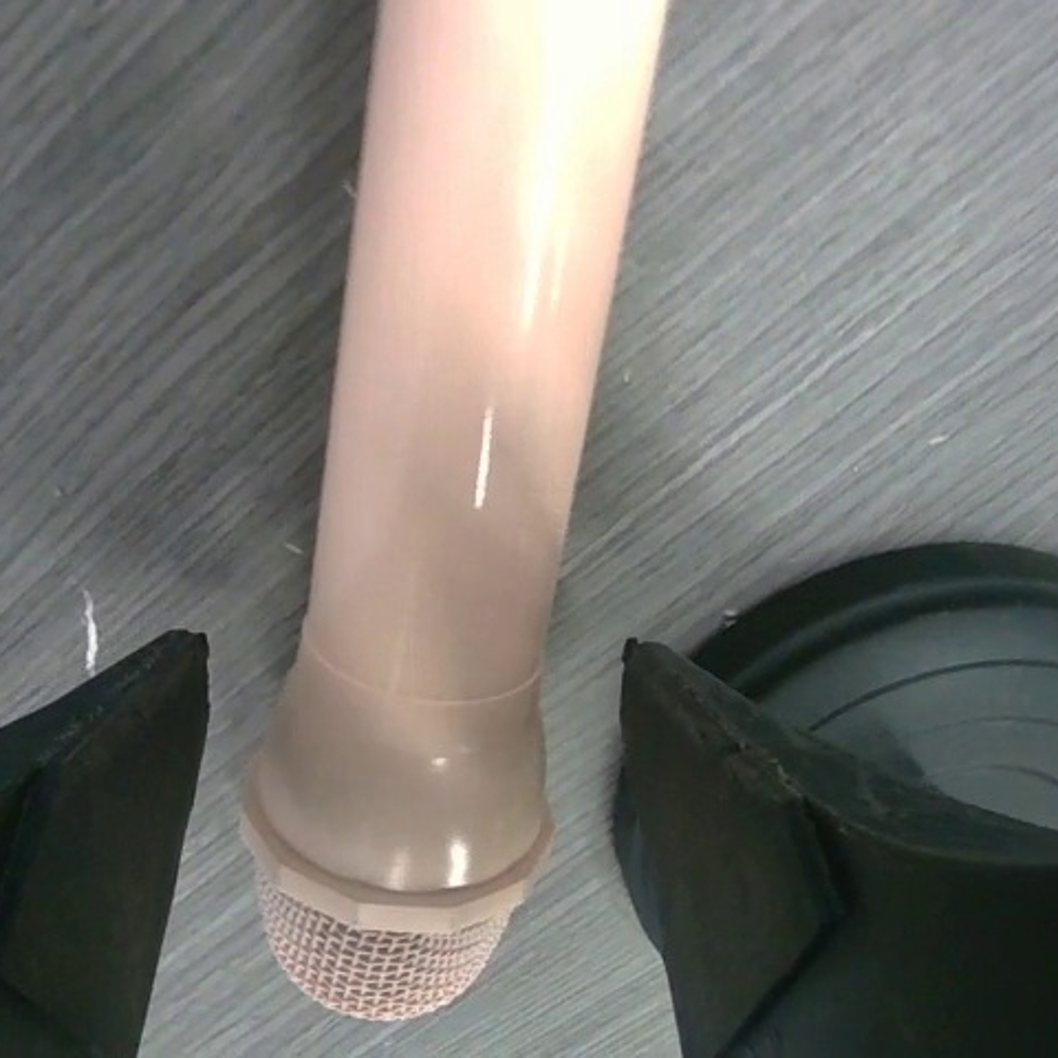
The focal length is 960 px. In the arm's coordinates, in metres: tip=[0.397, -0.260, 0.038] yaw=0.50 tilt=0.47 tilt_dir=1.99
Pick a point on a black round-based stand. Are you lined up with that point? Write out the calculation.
Black round-based stand: at (962, 660)
Going straight down, the gripper lands at: (411, 648)
Offset right in the picture ≈ 0.092 m
Offset up in the picture ≈ -0.006 m
Picture right, in the arm's axes = (cos(yaw), sin(yaw)) = (cos(0.50), sin(0.50)) = (0.878, 0.479)
Picture up, in the arm's axes = (-sin(yaw), cos(yaw)) = (-0.479, 0.878)
Move = offset right × picture right + offset up × picture up = 0.092 × (0.878, 0.479) + (-0.006) × (-0.479, 0.878) = (0.084, 0.039) m
Goal = tip + move = (0.397, -0.260) + (0.084, 0.039) = (0.481, -0.221) m
Distance to move = √(0.084² + 0.039²) = 0.093 m
Lined up (within 0.02 m)? 0.093 ≥ 0.02, so no
